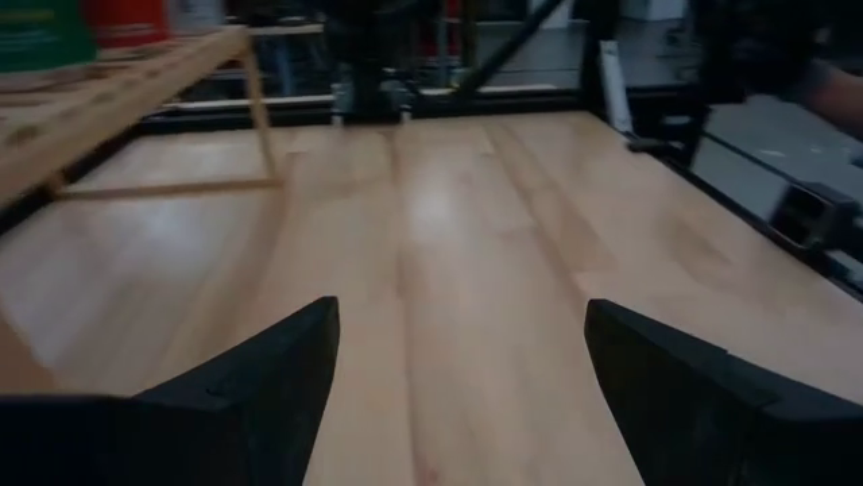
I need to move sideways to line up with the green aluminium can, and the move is 19.3 cm left.
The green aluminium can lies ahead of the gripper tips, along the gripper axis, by 12.7 cm.
